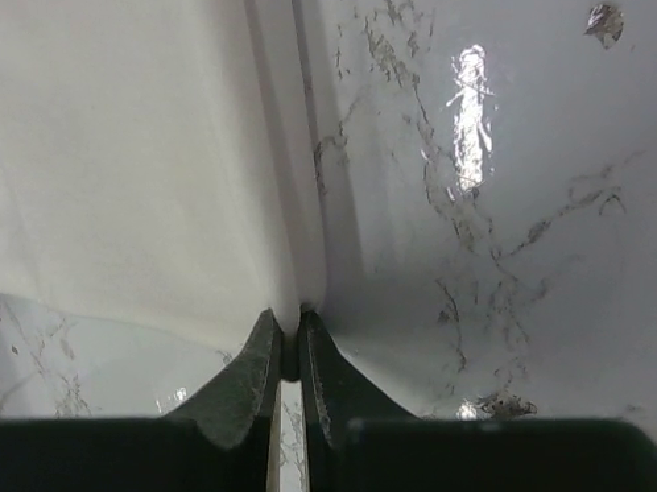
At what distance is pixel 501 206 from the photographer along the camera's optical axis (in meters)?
0.106

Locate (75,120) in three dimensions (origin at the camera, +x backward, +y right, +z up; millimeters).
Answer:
(-169, -85, 42)

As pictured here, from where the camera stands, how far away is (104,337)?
242 mm

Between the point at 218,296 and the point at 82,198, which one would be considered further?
the point at 82,198

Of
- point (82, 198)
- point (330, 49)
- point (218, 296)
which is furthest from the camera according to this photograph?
point (82, 198)

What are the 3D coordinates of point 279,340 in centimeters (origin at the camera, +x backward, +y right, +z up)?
(-12.9, -1.3, -2.4)

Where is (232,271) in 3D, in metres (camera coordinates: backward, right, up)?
(-0.149, -0.028, -0.007)

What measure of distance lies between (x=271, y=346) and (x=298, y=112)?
0.055m

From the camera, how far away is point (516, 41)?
0.307ft

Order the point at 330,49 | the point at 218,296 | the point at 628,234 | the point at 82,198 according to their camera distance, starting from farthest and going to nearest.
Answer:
1. the point at 82,198
2. the point at 218,296
3. the point at 330,49
4. the point at 628,234

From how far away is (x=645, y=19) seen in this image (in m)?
0.082

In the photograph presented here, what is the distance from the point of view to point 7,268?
0.767 feet

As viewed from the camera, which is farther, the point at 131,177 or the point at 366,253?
the point at 131,177

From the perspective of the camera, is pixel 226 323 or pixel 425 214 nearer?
pixel 425 214

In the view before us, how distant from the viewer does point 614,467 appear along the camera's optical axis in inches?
1.28

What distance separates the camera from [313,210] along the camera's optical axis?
0.131 m

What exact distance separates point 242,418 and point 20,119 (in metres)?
0.168

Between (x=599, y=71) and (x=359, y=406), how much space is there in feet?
0.223

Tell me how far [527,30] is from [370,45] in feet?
0.104

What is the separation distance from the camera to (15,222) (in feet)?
0.705

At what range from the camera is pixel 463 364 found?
0.126 meters

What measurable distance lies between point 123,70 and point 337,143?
0.072 meters

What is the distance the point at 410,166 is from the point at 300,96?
31 mm
